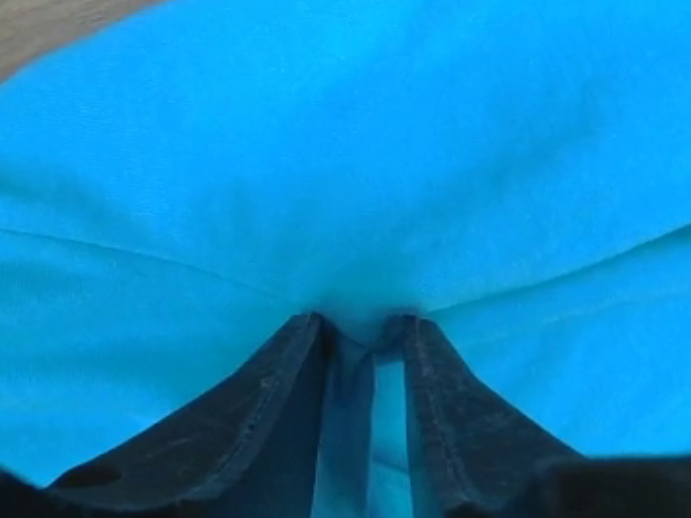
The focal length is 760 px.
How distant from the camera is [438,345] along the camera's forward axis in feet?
0.47

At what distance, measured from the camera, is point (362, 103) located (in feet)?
0.50

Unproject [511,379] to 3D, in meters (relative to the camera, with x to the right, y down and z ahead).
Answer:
(0.023, 0.017, 0.104)

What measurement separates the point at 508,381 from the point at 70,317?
10.5cm

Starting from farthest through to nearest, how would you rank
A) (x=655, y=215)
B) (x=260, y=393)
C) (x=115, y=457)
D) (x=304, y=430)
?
(x=655, y=215) > (x=304, y=430) > (x=260, y=393) > (x=115, y=457)

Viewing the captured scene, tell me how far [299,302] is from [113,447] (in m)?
0.08

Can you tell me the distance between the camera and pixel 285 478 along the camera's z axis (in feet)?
0.37

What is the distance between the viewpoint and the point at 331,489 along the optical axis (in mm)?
178

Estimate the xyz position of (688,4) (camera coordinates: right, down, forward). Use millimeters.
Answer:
(68, -51, 145)

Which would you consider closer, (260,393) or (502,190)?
(260,393)

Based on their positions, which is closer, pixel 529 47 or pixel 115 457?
pixel 115 457

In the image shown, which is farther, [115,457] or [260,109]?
[260,109]

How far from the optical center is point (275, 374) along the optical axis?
12.4cm

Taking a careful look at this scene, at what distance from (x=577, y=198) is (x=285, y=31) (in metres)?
0.07

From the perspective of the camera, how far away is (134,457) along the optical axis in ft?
0.28

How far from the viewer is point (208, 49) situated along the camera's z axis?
15.1 centimetres

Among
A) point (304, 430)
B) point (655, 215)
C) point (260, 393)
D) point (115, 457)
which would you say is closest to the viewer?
point (115, 457)

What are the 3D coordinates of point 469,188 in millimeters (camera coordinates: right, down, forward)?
(26, -15, 156)

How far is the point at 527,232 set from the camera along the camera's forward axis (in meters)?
0.16

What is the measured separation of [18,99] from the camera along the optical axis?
154 millimetres

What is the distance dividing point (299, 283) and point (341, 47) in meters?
0.05

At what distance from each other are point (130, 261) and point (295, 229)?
3.6 cm
